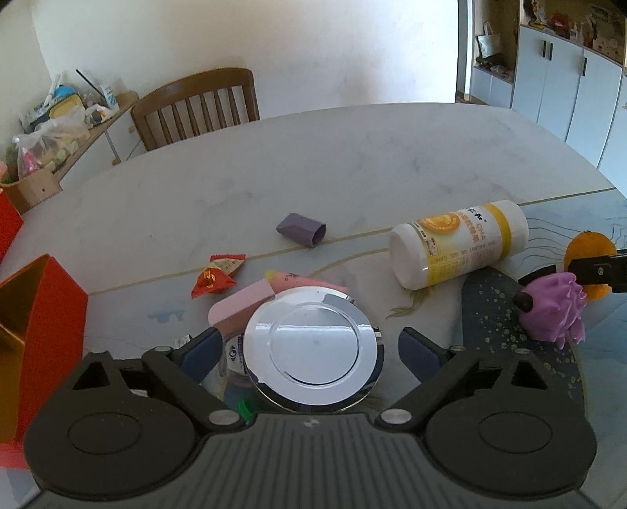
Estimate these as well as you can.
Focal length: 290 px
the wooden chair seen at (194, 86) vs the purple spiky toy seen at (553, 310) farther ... The wooden chair.
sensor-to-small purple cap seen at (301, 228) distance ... 233 mm.
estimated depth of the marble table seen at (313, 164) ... 320 mm.
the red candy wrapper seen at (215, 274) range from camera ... 203 mm.
